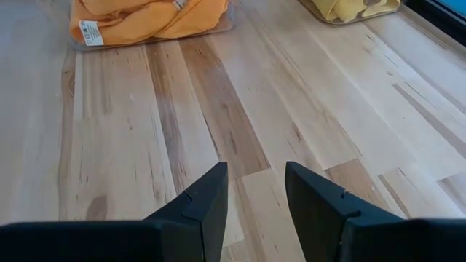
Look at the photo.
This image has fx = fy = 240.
If the photo were flipped horizontally, which side would the orange towel at (133,20) be on, right or left?
Answer:
right
Seen from the wrist camera, should the robot steer its gripper right or left to retreat from the white tag at (88,25)?
Answer:
right
